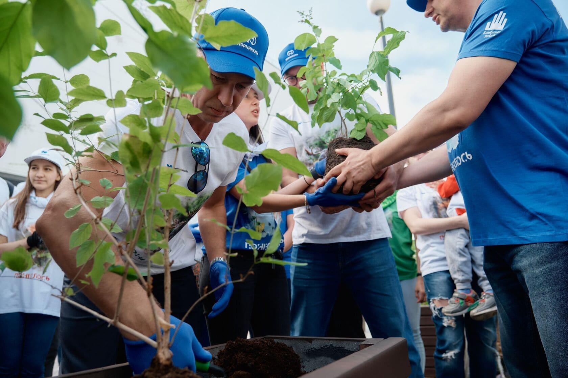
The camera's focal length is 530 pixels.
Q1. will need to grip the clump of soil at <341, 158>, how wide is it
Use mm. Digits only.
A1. 181

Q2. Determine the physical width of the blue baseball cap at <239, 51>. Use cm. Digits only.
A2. 17.9

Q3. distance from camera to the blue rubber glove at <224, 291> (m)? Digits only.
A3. 1.391

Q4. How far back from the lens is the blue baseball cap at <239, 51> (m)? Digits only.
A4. 1.355

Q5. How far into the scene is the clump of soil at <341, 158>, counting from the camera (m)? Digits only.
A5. 1.649

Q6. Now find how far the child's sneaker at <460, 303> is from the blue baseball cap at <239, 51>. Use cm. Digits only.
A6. 152.6

